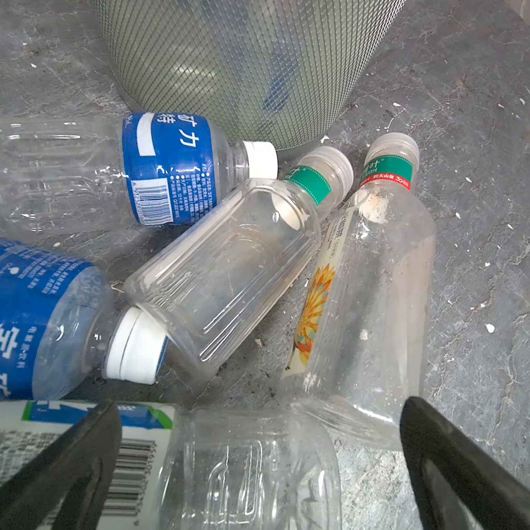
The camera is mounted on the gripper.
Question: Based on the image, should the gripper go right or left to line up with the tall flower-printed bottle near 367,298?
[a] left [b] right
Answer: [b] right

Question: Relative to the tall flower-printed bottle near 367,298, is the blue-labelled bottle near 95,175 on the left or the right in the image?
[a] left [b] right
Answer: [a] left

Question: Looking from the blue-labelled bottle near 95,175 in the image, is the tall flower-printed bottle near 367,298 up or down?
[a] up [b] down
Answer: [b] down

